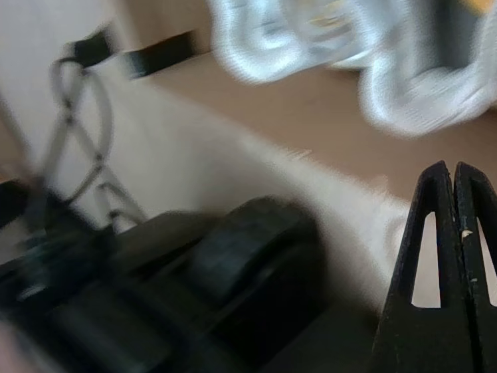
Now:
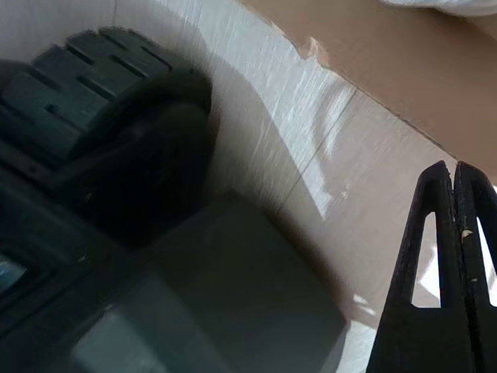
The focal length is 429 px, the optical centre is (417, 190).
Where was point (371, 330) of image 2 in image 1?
out of view
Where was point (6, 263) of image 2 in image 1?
out of view
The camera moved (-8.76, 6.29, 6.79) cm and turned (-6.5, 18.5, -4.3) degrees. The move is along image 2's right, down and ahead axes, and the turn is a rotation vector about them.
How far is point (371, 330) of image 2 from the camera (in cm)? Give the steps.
Match in image 1: out of view, so can't triangulate
Depth ≈ 46.7 cm
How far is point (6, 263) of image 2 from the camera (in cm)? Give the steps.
Match in image 1: out of view, so can't triangulate
Depth ≈ 21.4 cm
